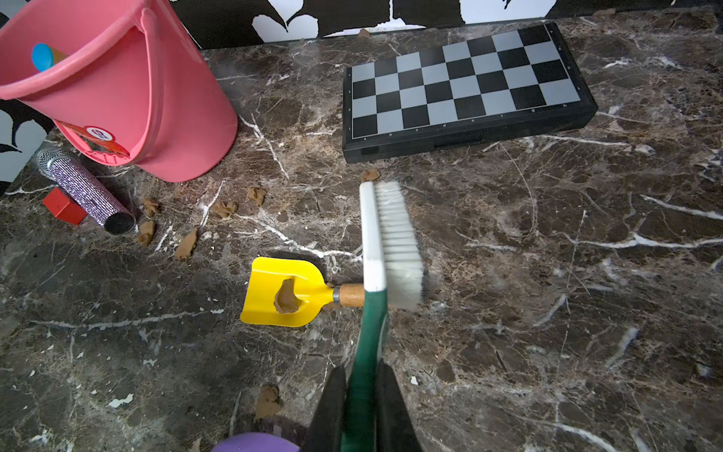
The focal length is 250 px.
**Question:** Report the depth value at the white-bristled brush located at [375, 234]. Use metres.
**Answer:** 0.127 m.

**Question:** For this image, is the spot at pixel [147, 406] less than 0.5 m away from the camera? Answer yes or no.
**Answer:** Yes.

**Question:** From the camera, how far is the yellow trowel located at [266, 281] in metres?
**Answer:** 0.289 m.

